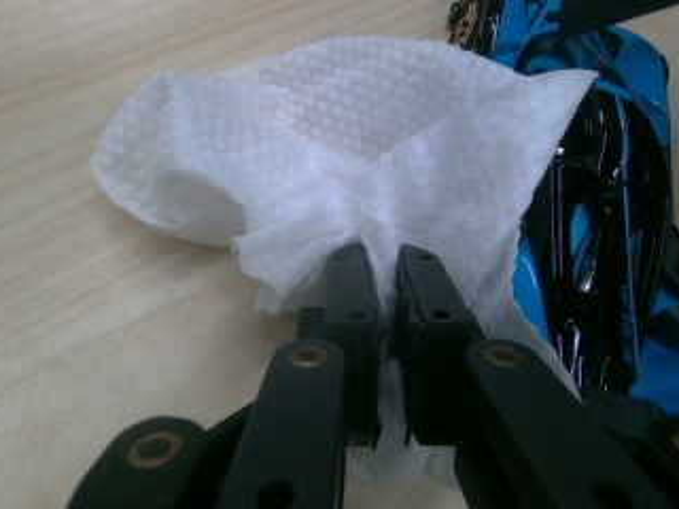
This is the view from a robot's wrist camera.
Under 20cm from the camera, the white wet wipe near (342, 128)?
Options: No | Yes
Yes

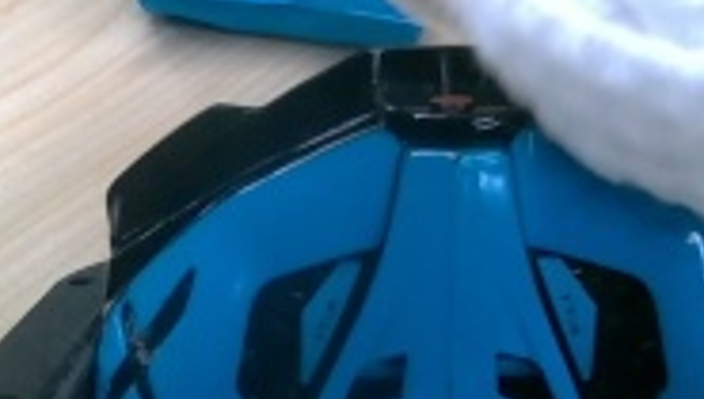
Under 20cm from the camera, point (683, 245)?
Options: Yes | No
Yes

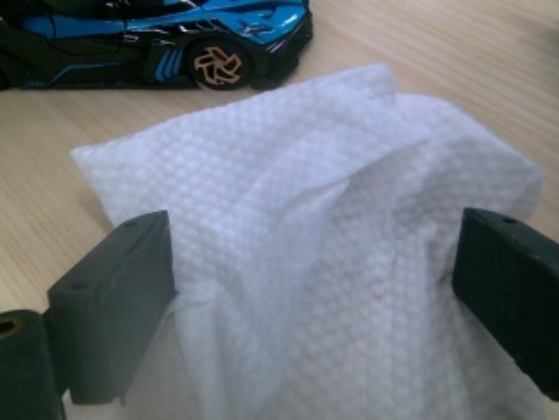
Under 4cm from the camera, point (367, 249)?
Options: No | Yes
No

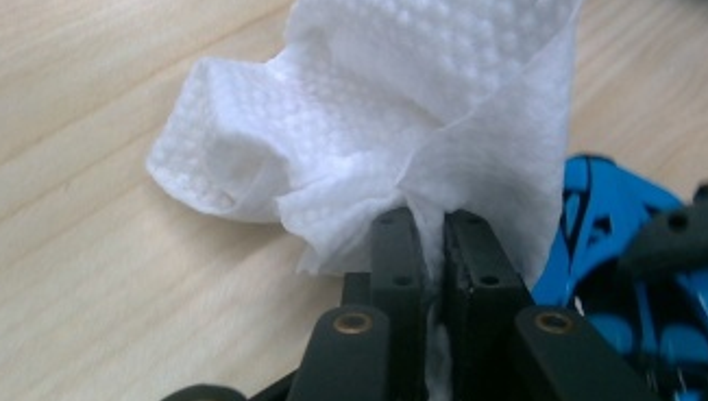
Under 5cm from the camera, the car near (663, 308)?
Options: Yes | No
No

